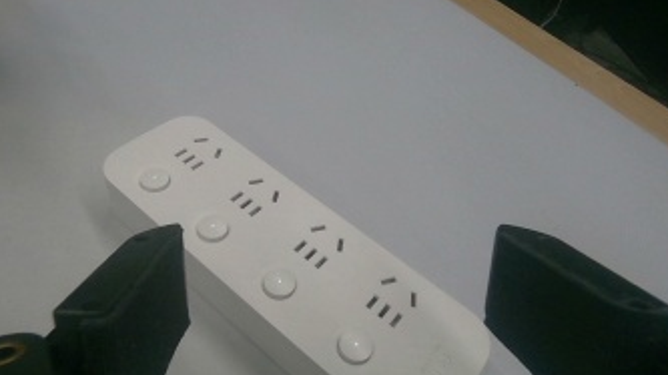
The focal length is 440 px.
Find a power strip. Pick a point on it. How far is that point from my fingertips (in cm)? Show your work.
Where the fingertips would meet: at (322, 247), depth ≈ 11.2 cm
Power strip: at (378, 343), depth ≈ 18.3 cm
Ahead = object depth − fingertip depth = 18.3 − 11.2 = 7.1 cm
Right of the fingertips ≈ 2.9 cm
Down from the fingertips ≈ 4.5 cm
Straight-line distance = √(ahead² + right² + down²) = √(7.1² + 2.9² + 4.5²) = 8.9 cm
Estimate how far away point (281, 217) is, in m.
0.218
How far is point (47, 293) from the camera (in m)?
0.211
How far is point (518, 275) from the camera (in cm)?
8.8
